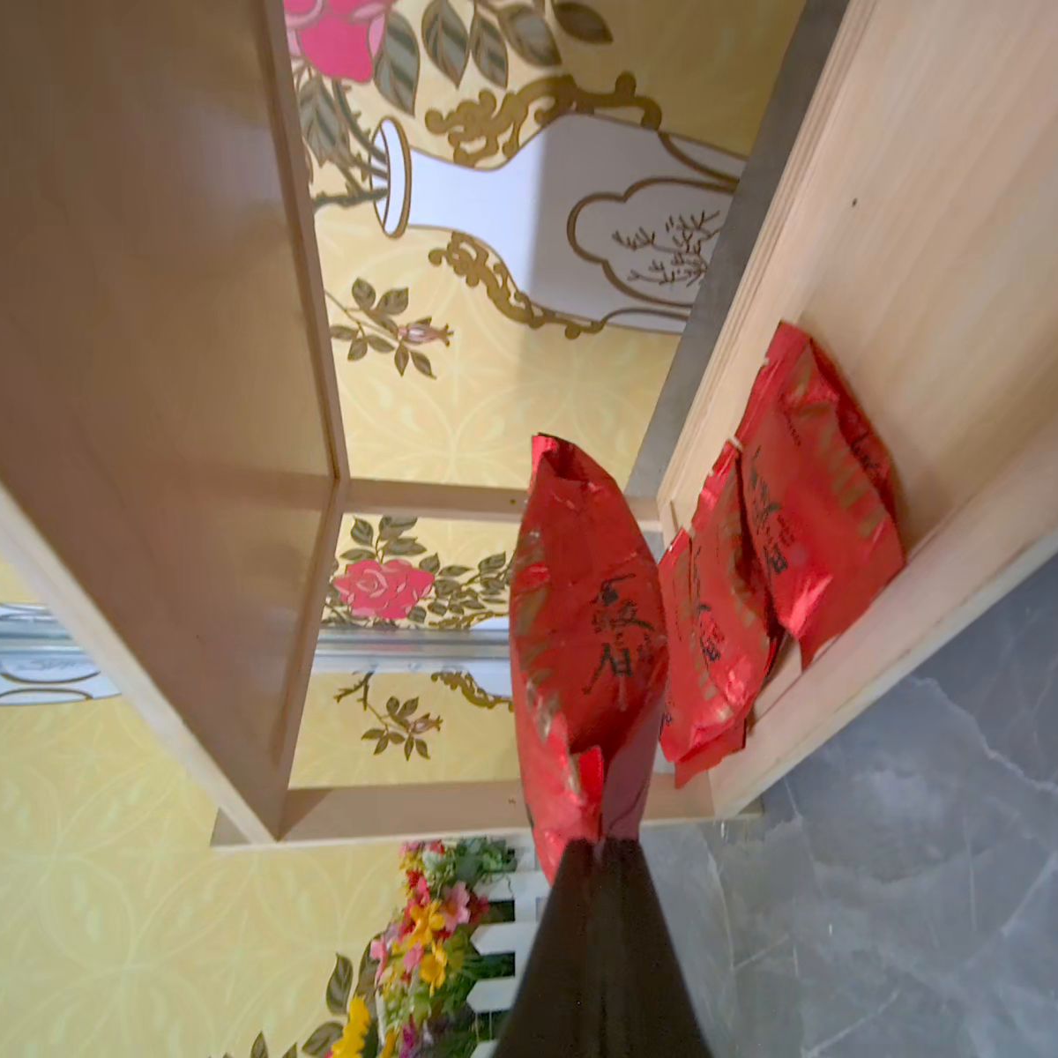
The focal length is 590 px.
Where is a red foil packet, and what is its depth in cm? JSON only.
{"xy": [723, 641], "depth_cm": 23.4}
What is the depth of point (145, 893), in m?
0.59
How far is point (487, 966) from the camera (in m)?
0.07
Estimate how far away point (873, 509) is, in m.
0.17
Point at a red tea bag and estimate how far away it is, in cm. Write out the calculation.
Pixel: (816, 509)
Edge pixels: (796, 329), (837, 634)
Apparent size = √((837 - 796)² + (634 - 329)²) = 308 px
Physical size ≈ 10.2 cm
Depth = focal length · physical size / apparent size = 590 · 10.2 / 308 = 19.5 cm
